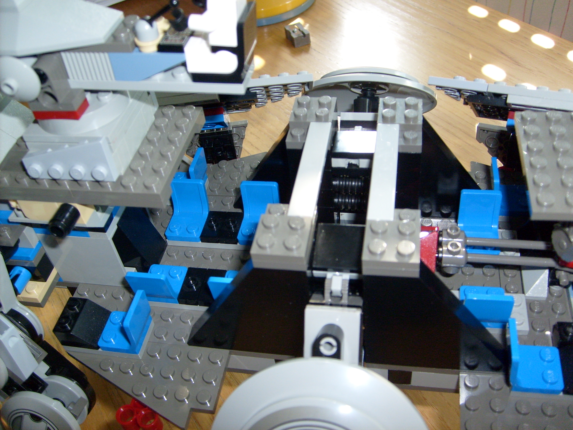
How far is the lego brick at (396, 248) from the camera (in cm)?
17.0
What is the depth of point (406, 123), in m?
0.204
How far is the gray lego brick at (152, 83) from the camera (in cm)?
16.9
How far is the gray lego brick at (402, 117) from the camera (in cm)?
20.8
